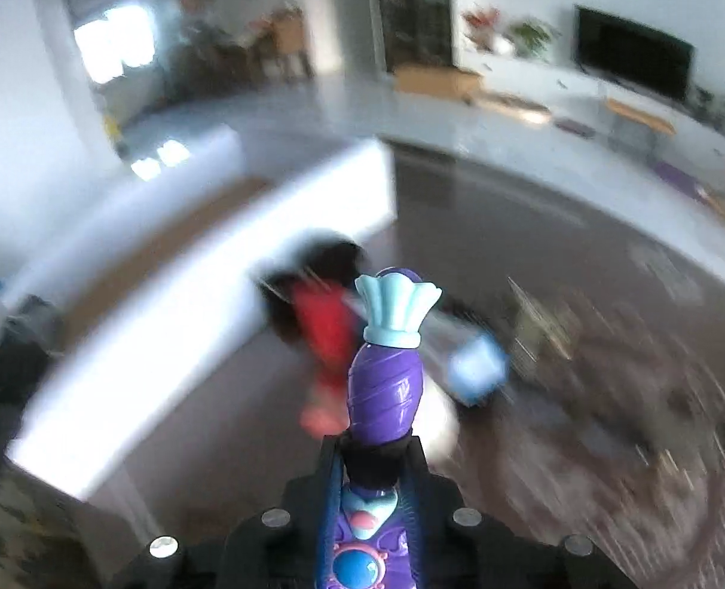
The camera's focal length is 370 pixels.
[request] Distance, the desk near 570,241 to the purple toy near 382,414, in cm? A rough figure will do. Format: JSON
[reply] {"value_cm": 43}
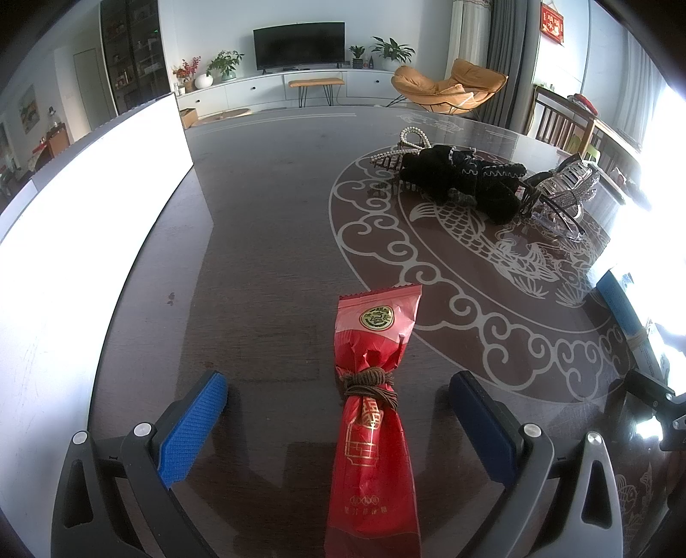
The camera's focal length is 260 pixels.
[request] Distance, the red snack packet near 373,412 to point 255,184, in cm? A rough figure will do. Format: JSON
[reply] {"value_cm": 21}
